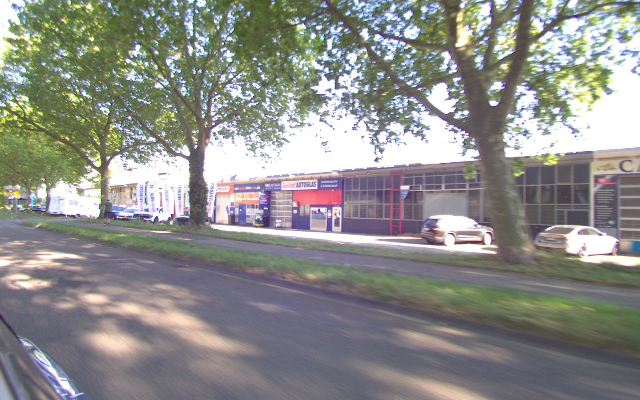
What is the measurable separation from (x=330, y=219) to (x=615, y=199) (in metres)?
19.6

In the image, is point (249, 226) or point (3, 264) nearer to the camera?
point (3, 264)

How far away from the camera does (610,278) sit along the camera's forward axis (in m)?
6.89

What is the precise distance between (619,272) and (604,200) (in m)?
14.3

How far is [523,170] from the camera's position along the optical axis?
21.0 metres

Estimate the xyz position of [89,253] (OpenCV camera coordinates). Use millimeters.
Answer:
(-9427, 2128, 13479)

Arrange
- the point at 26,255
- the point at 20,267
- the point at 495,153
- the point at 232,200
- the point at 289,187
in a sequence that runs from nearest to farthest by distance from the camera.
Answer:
the point at 495,153
the point at 20,267
the point at 26,255
the point at 289,187
the point at 232,200

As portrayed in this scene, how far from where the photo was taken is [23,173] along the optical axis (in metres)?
40.5

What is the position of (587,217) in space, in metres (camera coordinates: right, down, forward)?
(14.91, 0.94, 18.86)

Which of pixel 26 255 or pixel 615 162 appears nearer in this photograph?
pixel 26 255

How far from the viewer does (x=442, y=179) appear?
24.1 m

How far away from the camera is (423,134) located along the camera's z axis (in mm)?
16144

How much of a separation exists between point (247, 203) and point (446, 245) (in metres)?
25.1

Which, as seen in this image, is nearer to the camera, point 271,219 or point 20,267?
point 20,267

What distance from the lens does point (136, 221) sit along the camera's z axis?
2727 cm

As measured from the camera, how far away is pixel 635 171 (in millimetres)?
17687

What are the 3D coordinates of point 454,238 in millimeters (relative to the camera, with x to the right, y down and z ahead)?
(7825, 2204, 19544)

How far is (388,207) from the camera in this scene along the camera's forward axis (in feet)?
96.0

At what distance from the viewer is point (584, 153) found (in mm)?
18502

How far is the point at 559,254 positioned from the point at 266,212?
29.9 m

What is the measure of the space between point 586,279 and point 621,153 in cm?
1534

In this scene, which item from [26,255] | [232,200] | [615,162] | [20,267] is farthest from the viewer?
[232,200]

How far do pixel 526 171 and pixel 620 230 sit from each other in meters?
5.39
